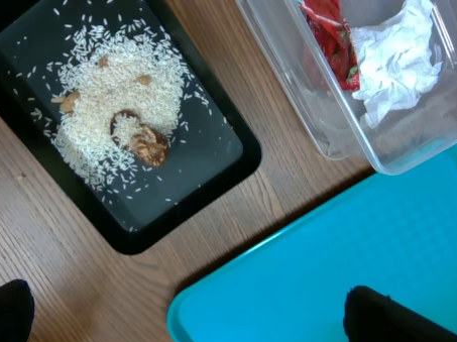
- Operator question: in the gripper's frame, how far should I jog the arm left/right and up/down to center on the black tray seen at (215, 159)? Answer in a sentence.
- Move 26 mm to the right and 66 mm down.
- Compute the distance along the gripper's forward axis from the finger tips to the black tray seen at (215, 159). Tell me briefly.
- 269 mm or so.
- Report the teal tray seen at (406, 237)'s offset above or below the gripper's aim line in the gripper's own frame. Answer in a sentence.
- The gripper's vertical error to the teal tray seen at (406, 237), expressed in its own frame, is 168 mm down.
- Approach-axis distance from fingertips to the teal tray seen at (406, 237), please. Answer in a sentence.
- I'd say 264 mm.
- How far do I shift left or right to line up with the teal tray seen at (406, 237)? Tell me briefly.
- Close to 268 mm to the right.
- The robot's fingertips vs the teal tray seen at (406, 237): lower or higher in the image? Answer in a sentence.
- In the image, the robot's fingertips appear lower than the teal tray seen at (406, 237).
